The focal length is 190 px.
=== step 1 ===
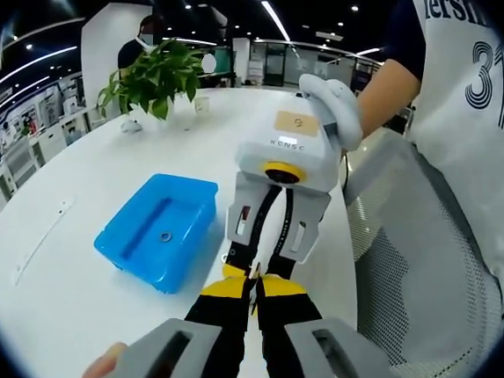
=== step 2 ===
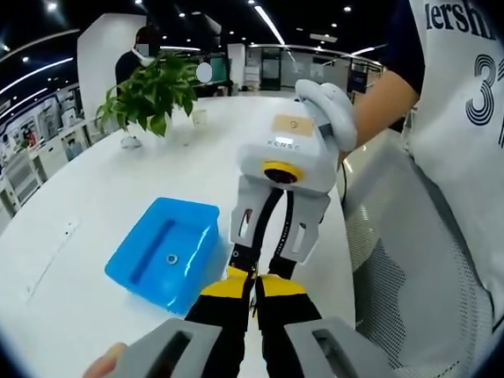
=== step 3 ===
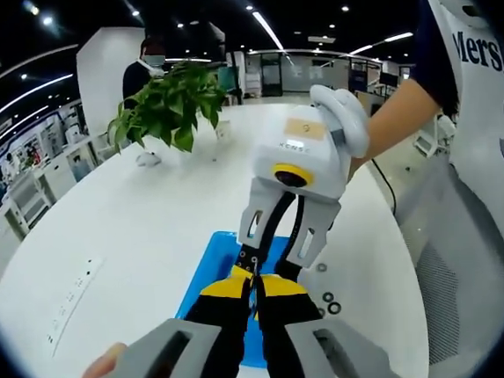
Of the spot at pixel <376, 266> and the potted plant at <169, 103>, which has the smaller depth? The spot at pixel <376, 266>, by the look of it.
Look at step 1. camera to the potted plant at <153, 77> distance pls Looks like 40.8 centimeters.
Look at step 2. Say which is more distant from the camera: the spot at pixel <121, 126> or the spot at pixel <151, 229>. The spot at pixel <121, 126>, by depth.
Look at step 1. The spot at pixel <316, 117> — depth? Looks like 10.2 centimeters.
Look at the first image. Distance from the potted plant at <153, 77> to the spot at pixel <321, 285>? Approximately 61.5 centimeters.
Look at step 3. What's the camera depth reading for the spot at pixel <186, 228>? The depth is 34.5 centimeters.
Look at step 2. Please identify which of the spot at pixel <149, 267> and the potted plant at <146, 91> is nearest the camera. Going with the spot at pixel <149, 267>.
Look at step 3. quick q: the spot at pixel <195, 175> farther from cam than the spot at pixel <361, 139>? yep
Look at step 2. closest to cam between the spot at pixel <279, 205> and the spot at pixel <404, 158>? It's the spot at pixel <404, 158>.
